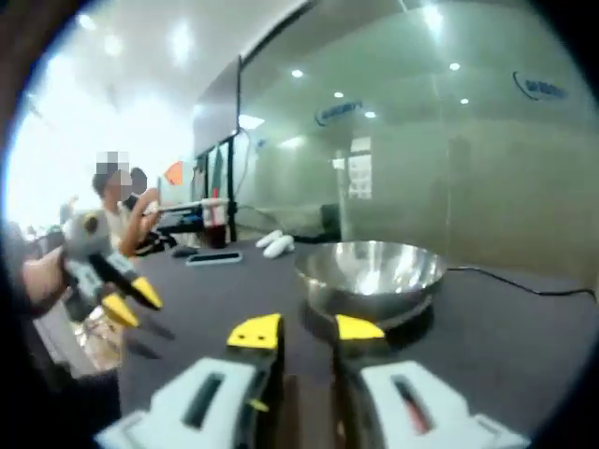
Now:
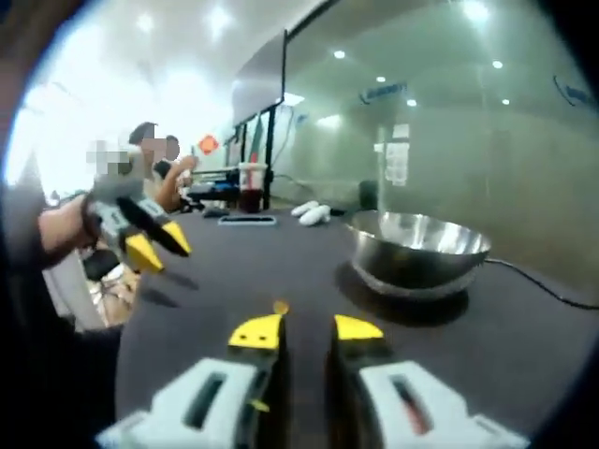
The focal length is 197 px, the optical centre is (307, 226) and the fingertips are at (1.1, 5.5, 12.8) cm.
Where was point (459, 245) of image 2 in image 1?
[415, 269]
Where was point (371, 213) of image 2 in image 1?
[324, 248]
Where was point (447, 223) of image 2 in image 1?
[404, 245]
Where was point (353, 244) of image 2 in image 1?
[306, 287]
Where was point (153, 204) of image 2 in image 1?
[121, 258]
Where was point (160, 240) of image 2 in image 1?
[133, 294]
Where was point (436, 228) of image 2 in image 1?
[392, 254]
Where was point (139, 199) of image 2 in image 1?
[108, 254]
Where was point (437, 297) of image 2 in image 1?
[398, 324]
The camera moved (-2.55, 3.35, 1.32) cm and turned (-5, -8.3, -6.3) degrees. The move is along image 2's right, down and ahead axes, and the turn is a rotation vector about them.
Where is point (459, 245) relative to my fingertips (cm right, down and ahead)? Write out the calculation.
Same point in image 1: (415, 269)
Lens distortion: too large to triangulate
Depth ≈ 22.0 cm
Right of the camera ≈ 21.6 cm
Down from the camera ≈ 2.7 cm
Offset = (right, down, depth) − fingertips = (21.6, 2.7, 22.0) − (1.1, 5.5, 12.8) = (20.5, -2.8, 9.2) cm
Between the fingers? no
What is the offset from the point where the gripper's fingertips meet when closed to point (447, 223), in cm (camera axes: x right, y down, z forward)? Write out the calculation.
Same point in image 1: (404, 245)
Lens distortion: too large to triangulate
Depth ≈ 25.7 cm
Right of the camera ≈ 22.3 cm
Down from the camera ≈ -0.5 cm
Offset = (right, down, depth) − fingertips = (22.3, -0.5, 25.7) − (1.1, 5.5, 12.8) = (21.2, -6.0, 12.9) cm
Between the fingers? no
